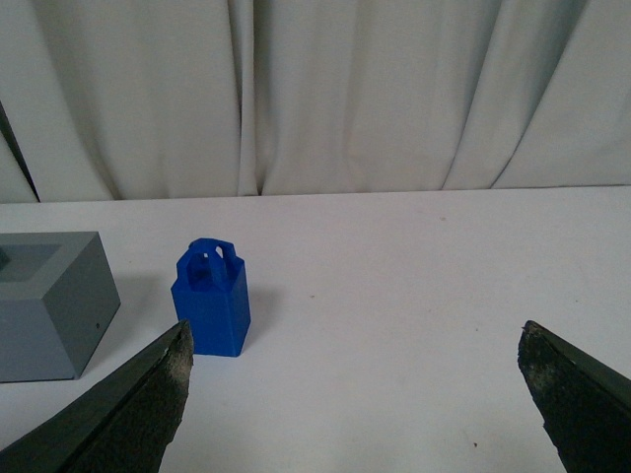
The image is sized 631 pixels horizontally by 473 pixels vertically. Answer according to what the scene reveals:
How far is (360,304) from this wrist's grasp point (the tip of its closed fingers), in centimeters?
28.8

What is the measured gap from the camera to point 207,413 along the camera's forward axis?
27.9 centimetres

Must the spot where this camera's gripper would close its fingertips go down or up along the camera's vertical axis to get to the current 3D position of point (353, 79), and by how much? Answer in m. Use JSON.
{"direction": "up", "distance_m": 0.227}

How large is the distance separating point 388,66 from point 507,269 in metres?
0.283

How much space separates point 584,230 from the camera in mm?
509

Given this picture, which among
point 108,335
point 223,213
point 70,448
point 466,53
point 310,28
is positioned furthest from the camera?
point 223,213

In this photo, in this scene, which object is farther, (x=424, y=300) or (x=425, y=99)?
(x=425, y=99)

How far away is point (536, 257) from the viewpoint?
1.496ft

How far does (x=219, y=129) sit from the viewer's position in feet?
1.728

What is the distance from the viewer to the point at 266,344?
338 mm

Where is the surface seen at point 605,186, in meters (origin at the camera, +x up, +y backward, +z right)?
(0.089, -0.635, 0.473)

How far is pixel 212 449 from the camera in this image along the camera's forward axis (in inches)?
10.03

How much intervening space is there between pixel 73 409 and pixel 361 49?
1.612ft

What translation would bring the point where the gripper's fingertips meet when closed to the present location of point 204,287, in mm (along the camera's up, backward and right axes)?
(-12, -191, -91)

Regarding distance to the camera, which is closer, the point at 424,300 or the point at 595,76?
the point at 424,300

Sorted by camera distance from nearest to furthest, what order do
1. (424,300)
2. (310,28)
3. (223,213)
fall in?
1. (424,300)
2. (310,28)
3. (223,213)

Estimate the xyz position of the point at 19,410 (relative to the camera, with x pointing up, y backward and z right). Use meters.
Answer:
(-0.122, -0.280, -0.213)

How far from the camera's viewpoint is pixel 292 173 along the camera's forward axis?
0.583 meters

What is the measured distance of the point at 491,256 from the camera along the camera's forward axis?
45.8 cm

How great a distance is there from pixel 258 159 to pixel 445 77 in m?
0.273

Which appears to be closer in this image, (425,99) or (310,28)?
(310,28)

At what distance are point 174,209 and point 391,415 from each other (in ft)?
1.403

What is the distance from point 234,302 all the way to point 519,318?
263 millimetres

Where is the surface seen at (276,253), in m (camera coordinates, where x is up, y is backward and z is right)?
(-0.015, -0.465, -0.047)

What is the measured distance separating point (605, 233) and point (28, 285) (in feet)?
2.040

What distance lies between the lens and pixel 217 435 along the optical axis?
26.5cm

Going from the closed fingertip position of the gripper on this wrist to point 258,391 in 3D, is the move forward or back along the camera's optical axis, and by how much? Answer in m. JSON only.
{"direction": "forward", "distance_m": 0.195}
